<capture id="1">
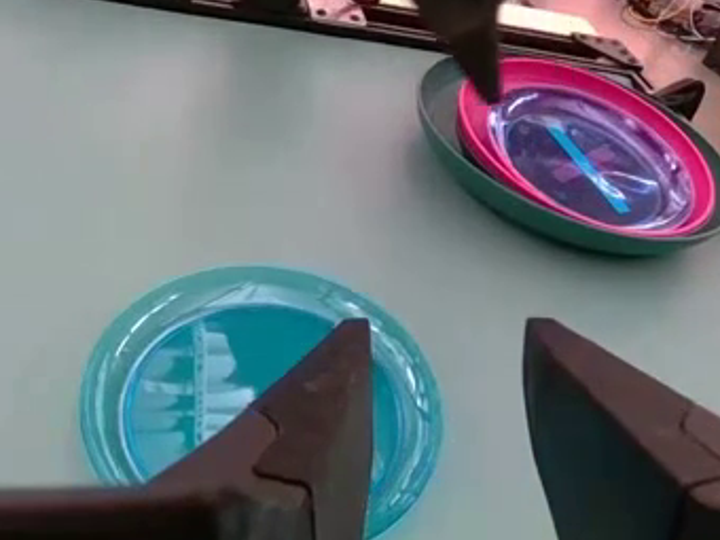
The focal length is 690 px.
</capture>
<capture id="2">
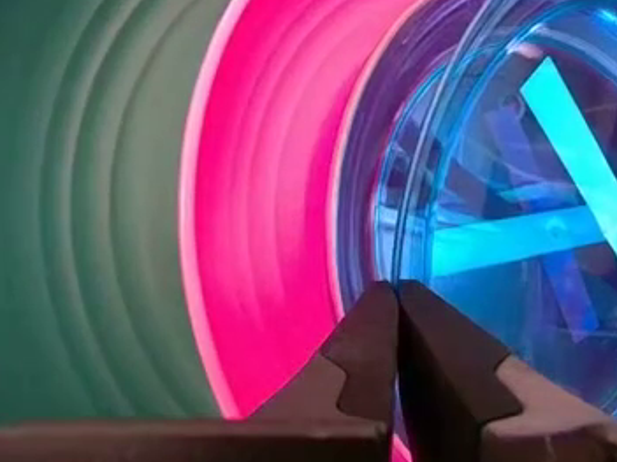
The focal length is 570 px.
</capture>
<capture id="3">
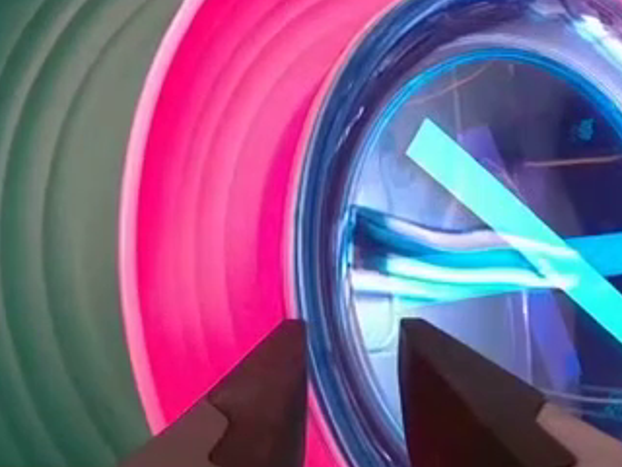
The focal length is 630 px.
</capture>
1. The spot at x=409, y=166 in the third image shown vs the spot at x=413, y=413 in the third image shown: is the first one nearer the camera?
no
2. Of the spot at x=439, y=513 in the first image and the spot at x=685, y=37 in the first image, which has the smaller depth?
the spot at x=439, y=513 in the first image
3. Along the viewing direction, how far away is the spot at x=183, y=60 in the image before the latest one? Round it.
17 centimetres
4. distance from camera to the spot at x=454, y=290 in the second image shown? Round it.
14 centimetres
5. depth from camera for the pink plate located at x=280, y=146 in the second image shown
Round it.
14 centimetres
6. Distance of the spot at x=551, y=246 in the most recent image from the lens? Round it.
16 centimetres
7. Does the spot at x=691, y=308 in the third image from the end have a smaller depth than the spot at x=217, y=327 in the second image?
no
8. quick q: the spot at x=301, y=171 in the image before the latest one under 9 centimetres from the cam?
no
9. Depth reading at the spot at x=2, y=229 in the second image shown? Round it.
15 centimetres
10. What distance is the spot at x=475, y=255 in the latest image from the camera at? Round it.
15 centimetres
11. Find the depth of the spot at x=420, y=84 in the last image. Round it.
15 centimetres
